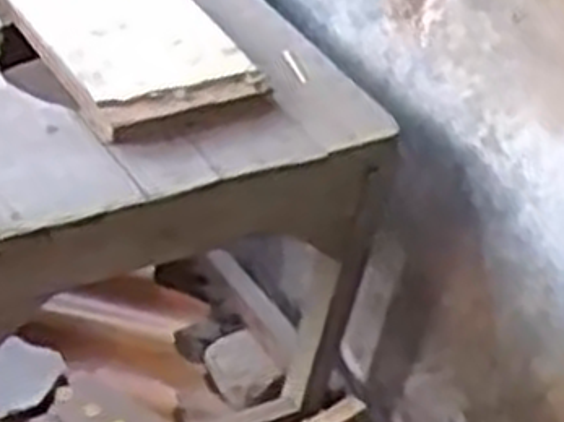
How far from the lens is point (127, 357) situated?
55.36 inches

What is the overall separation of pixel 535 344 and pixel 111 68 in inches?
17.00

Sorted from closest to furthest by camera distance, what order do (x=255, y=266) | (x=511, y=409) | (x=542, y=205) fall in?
1. (x=542, y=205)
2. (x=511, y=409)
3. (x=255, y=266)

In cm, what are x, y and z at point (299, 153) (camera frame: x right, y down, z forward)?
(1.4, -4.7, 102.4)

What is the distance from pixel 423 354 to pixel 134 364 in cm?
34.4

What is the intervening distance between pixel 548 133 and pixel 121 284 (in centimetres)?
56.8

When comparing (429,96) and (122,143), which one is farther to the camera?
(429,96)

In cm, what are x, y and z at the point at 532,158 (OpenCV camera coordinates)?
(20.3, -4.3, 104.0)

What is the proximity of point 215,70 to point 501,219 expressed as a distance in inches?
10.91

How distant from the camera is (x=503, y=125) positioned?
41.13 inches

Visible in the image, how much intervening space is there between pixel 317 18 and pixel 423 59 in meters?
0.136

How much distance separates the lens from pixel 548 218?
41.35 inches

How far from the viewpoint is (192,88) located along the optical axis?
106.7 cm

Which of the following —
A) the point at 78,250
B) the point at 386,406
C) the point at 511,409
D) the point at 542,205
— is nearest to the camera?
the point at 78,250

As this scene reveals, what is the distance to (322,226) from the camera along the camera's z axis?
3.621ft

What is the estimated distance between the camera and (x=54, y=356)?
1353mm

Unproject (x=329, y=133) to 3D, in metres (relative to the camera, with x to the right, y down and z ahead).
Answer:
(0.038, -0.063, 1.040)

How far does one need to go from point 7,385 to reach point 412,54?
54.1cm

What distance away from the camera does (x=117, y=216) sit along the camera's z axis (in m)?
0.953

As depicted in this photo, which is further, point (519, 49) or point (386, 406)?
point (386, 406)

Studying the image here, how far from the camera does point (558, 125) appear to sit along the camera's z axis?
100.4 centimetres

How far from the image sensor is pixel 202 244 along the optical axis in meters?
1.005

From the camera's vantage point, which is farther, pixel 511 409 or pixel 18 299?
pixel 511 409
